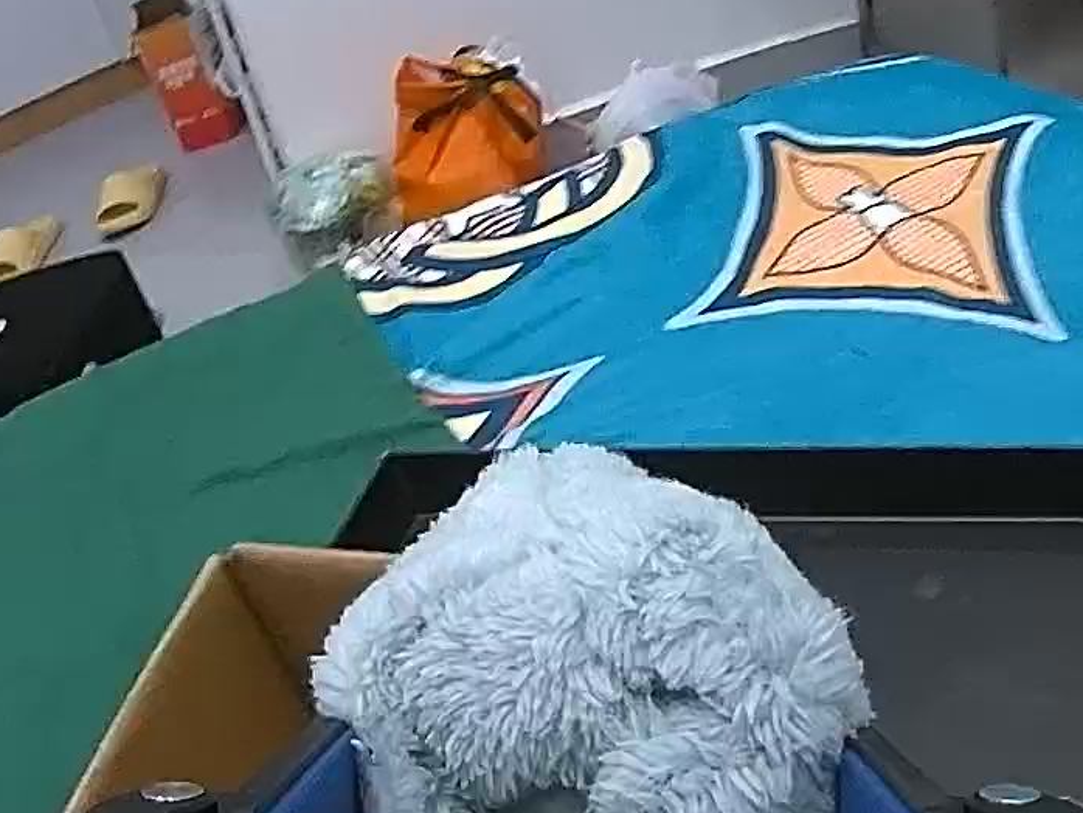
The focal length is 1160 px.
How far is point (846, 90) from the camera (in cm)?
63.8
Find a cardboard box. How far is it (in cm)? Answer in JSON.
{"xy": [221, 700], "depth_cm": 31.2}
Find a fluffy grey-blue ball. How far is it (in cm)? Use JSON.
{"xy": [601, 700], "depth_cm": 12.3}
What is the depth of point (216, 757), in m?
0.31
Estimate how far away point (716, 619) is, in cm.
12.7
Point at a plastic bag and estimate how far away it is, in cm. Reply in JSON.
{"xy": [470, 126], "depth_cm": 132.4}
